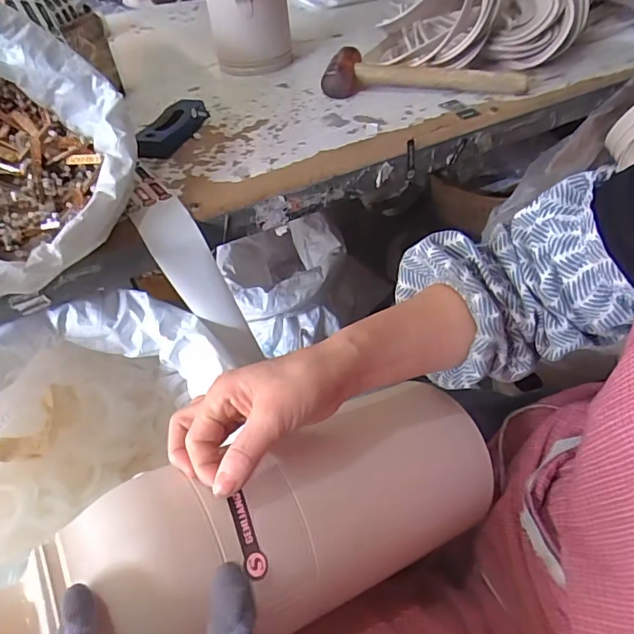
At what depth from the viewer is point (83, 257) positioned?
497 mm

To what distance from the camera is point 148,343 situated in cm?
58.3

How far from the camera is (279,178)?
58.9cm

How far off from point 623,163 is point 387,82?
1.259 ft

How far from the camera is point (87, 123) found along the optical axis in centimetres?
55.7

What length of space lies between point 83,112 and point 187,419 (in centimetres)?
42.6

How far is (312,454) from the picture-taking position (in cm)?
33.4

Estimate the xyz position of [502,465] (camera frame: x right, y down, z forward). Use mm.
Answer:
(169, 136, 442)

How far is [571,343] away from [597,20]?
91.2cm

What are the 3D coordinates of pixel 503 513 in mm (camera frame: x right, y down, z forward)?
(152, 160, 396)

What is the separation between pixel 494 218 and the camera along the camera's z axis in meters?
0.77

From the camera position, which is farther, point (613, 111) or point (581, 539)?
point (613, 111)

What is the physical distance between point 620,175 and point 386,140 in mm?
370

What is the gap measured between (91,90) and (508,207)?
0.59m

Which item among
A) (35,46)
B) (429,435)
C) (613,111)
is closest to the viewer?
(429,435)

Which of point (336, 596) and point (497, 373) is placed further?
point (497, 373)

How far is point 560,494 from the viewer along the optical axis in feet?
1.23

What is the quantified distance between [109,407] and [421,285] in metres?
0.44

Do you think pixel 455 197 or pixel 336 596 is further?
pixel 455 197

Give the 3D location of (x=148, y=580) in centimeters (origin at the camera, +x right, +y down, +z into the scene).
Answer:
(-8.8, 13.8, 25.5)

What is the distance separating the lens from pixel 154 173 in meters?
0.62

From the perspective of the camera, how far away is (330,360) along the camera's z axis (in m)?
0.30

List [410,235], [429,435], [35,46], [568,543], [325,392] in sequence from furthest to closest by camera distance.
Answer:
[410,235], [35,46], [429,435], [568,543], [325,392]
